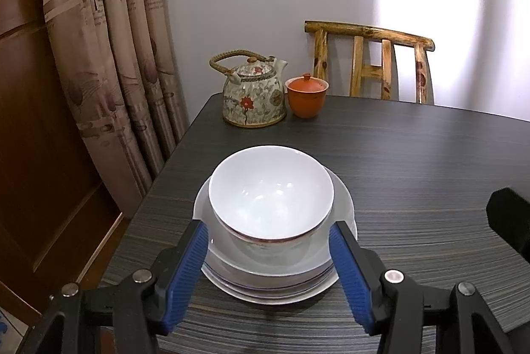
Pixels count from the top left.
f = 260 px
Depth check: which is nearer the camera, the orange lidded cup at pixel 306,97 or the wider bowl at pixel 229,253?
The wider bowl.
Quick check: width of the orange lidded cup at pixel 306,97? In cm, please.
Roughly 8.0 centimeters.
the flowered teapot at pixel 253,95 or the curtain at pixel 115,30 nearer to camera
The flowered teapot.
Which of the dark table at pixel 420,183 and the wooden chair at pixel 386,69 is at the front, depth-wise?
The dark table.
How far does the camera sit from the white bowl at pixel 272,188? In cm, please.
Roughly 25.2 centimeters.
